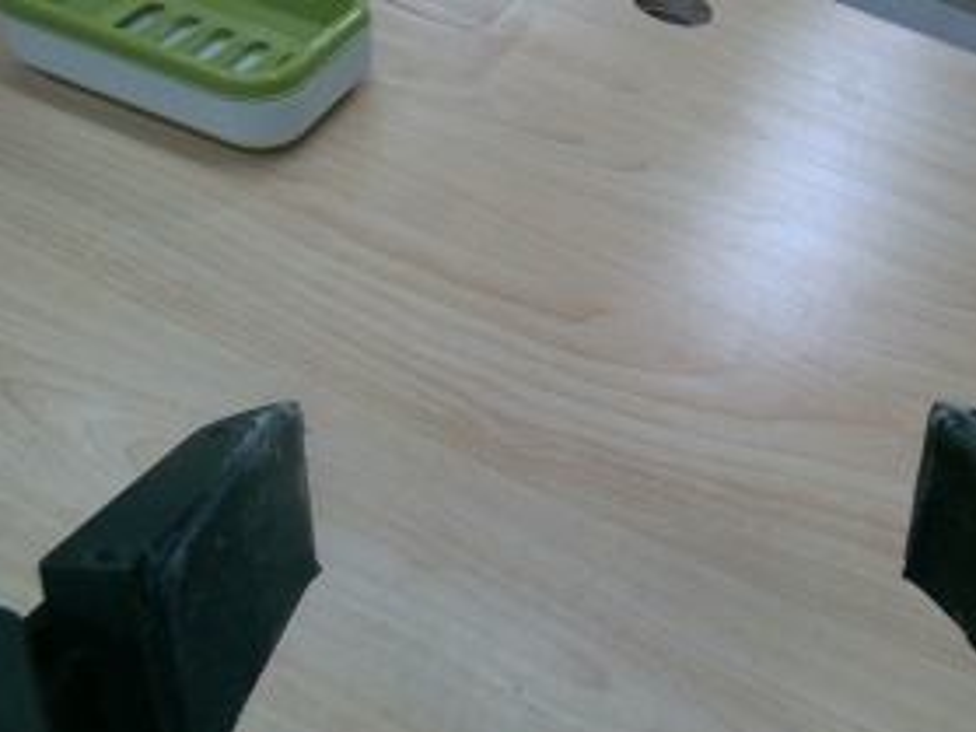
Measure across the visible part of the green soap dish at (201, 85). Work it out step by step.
Real size ≈ 12.5 cm
Opposite edges: (47, 73), (365, 73)
Size in the image = 365 - 47 = 318 px
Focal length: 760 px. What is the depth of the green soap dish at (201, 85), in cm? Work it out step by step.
Depth = focal length * real size / size in the image = 760 * 12.5 / 318 = 29.9 cm
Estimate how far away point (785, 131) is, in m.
0.388
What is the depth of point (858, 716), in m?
0.217
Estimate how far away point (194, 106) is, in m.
0.292
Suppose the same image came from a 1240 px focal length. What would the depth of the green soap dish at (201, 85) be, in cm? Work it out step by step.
Depth = focal length * real size / size in the image = 1240 * 12.5 / 318 = 48.7 cm
